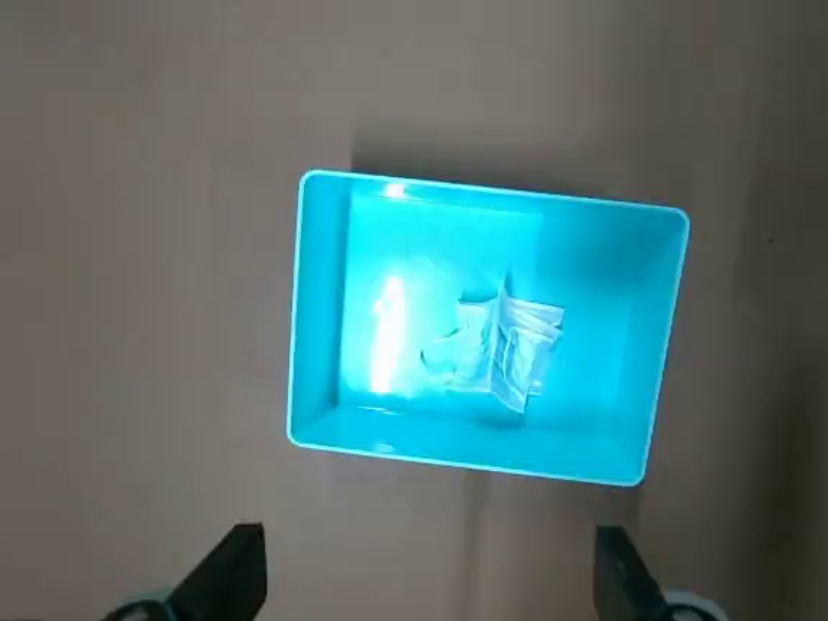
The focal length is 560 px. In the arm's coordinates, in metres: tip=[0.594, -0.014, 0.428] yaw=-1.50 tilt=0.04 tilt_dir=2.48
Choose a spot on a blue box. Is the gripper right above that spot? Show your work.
Blue box: pixel (461, 448)
Where the gripper would land: (474, 336)
Offset right in the picture ~ -0.011 m
Offset up in the picture ~ -0.098 m
Picture right, in the arm's axes = (cos(yaw), sin(yaw)) = (cos(-1.50), sin(-1.50)) = (0.071, -0.997)
Picture up, in the arm's axes = (-sin(yaw), cos(yaw)) = (0.997, 0.071)
Move = offset right * picture right + offset up * picture up = -0.011 * (0.071, -0.997) + (-0.098) * (0.997, 0.071) = (-0.098, 0.004) m
Goal = tip + move = (0.594, -0.014) + (-0.098, 0.004) = (0.496, -0.010) m
Length of the move = sqrt((-0.098)**2 + 0.004**2) = 0.098 m
Lined up (within 0.02 m)? 0.098 >= 0.02, so no
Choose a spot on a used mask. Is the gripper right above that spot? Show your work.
Used mask: pixel (497, 353)
Where the gripper would land: (474, 336)
Offset right in the picture ~ 0.024 m
Offset up in the picture ~ -0.017 m
Picture right, in the arm's axes = (cos(yaw), sin(yaw)) = (cos(-1.50), sin(-1.50)) = (0.071, -0.997)
Picture up, in the arm's axes = (-sin(yaw), cos(yaw)) = (0.997, 0.071)
Move = offset right * picture right + offset up * picture up = 0.024 * (0.071, -0.997) + (-0.017) * (0.997, 0.071) = (-0.015, -0.025) m
Goal = tip + move = (0.594, -0.014) + (-0.015, -0.025) = (0.579, -0.039) m
Length of the move = sqrt((-0.015)**2 + (-0.025)**2) = 0.029 m
Lined up (within 0.02 m)? 0.029 >= 0.02, so no
